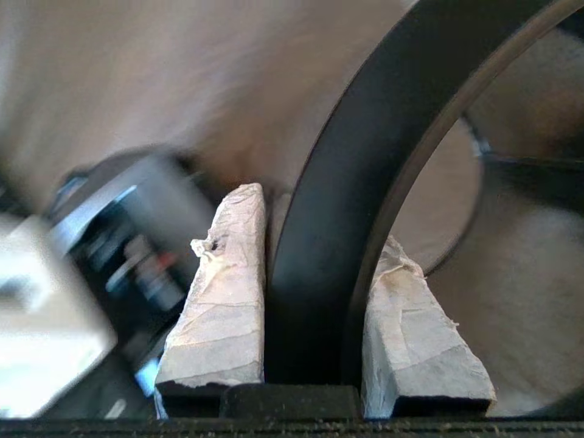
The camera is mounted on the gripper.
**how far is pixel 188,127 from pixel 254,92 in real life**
Roughly 20.2 centimetres in a straight line.

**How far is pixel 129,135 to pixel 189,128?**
Best guess: 22.6 centimetres.

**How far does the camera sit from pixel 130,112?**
Looks like 102.4 centimetres.

